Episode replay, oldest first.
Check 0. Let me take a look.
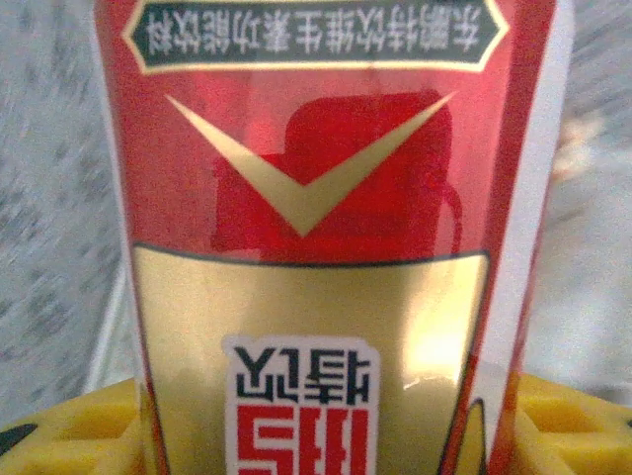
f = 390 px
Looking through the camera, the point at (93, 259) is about 34.4 cm away.
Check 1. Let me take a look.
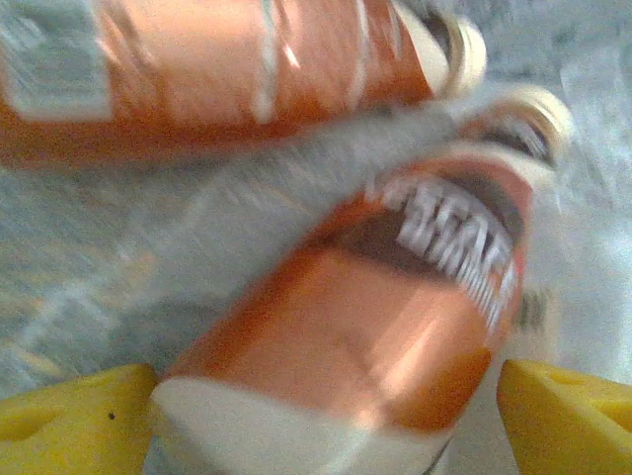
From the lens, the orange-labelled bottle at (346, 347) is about 6.9 cm away.
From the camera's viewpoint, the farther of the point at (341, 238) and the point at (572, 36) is the point at (572, 36).
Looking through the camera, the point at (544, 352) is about 15.9 cm away.
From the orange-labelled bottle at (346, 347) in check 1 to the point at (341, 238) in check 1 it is 2.5 cm.
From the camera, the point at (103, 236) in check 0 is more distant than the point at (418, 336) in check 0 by 30.3 cm.
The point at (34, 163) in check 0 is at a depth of 26.3 cm.
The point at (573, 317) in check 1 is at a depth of 16.8 cm.
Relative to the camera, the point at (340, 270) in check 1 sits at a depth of 7.8 cm.
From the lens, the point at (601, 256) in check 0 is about 35.3 cm away.
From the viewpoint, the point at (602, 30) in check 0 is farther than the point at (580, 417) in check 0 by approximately 21.7 cm.
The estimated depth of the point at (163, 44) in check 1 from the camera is 6.9 cm.
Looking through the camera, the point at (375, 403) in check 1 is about 6.6 cm away.
